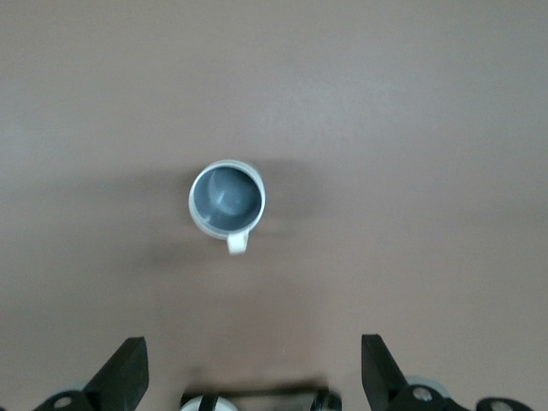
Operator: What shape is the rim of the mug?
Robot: The rim of the mug is round.
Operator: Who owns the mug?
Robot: I can't tell from a photo.
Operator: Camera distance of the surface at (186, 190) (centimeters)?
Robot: 49.4
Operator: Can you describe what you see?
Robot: A white mug with a bluish-grey inside stands on a plain beige-grey surface, with the dark parts of my gripper along the bottom edge.
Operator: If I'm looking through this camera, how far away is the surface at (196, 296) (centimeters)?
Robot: 51.9
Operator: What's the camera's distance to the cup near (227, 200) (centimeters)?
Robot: 49.0
